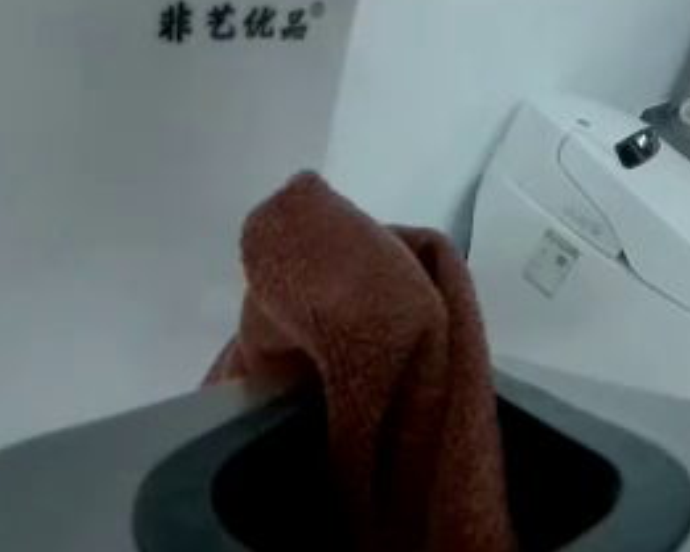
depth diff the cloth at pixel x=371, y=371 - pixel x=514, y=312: -58.5cm
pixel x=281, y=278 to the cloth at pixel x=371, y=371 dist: 2.7cm
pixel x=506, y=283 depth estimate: 66.0cm
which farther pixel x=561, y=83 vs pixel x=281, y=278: pixel x=561, y=83
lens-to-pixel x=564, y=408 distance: 7.6cm
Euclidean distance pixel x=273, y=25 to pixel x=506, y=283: 64.2cm
